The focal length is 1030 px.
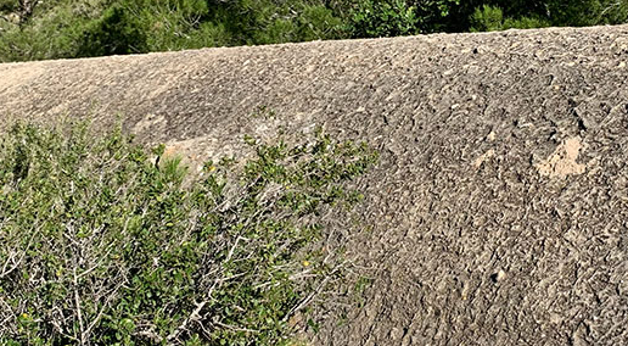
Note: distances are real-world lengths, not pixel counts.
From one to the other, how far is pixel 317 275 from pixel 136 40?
34.9ft

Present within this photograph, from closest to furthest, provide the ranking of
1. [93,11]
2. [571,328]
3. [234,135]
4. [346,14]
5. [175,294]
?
1. [175,294]
2. [571,328]
3. [234,135]
4. [346,14]
5. [93,11]

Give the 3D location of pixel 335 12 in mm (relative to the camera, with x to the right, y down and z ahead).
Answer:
(303, -2209, 14278)

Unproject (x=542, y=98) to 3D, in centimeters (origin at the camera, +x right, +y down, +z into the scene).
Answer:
(161, -53, 713)

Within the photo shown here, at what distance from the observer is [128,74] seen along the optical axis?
1056cm

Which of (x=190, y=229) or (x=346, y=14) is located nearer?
(x=190, y=229)

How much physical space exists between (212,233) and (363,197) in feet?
6.48

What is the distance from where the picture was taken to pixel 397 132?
7394mm

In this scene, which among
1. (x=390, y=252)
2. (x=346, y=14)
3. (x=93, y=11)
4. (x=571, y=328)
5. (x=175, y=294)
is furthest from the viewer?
(x=93, y=11)

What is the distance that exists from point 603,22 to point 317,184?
7580mm

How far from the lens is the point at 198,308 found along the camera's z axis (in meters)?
4.37

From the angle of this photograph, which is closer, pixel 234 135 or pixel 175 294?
pixel 175 294

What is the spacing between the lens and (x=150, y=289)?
4.33m

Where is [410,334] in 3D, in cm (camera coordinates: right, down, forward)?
(54, 89, 567)

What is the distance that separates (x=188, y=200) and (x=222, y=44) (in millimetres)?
9475

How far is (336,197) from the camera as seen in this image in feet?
19.9

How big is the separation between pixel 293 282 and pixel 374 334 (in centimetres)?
68

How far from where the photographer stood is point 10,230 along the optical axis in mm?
4417

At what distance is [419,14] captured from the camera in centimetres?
1456

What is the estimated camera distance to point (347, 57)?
29.8 feet

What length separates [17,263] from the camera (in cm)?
417

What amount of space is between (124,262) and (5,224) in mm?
494

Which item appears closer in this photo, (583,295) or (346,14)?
(583,295)
